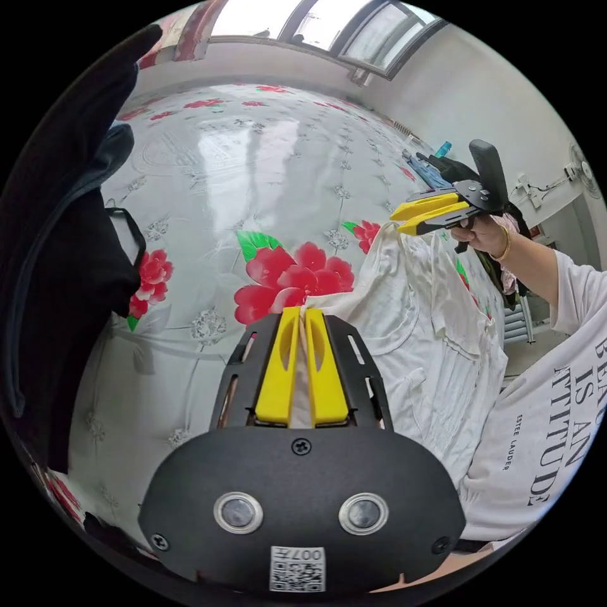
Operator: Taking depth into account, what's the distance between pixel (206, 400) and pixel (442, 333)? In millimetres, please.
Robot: Close to 381 millimeters.
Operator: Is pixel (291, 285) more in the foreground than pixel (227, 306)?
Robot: no
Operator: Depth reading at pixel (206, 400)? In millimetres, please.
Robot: Depth: 147 millimeters.
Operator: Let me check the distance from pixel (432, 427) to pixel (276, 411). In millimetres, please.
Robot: roughly 317 millimeters
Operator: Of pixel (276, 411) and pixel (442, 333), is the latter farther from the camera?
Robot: yes
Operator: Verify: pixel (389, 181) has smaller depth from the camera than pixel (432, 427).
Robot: no
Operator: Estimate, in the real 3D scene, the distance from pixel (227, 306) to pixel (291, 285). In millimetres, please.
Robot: Somewhere around 77 millimeters.
